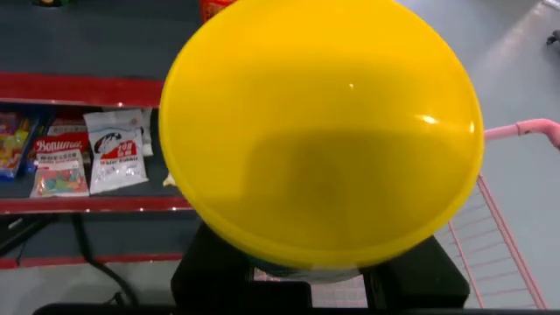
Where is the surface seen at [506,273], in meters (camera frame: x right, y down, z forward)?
(1.032, 0.501, 1.295)

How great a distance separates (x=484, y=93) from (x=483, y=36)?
683mm

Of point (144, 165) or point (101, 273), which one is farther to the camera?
point (101, 273)

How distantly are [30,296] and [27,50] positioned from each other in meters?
0.986

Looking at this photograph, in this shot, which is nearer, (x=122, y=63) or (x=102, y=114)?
(x=122, y=63)

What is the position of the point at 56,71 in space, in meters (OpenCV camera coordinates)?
(-0.289, -0.119, 0.380)

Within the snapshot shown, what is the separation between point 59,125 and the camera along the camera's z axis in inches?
30.34

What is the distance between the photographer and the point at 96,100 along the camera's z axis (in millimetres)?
395

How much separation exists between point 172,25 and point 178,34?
0.024 meters

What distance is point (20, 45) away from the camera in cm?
39.6

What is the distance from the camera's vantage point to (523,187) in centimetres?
159.0

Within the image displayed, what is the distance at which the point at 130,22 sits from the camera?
1.488 ft

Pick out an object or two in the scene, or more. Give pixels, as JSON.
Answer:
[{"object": "yellow-lidded can", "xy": [319, 130]}]

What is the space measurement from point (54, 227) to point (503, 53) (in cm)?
305.7

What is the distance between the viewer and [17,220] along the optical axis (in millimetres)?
981

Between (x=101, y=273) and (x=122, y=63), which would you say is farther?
(x=101, y=273)

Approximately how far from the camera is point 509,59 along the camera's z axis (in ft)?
7.319

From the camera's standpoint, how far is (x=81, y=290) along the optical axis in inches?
39.91
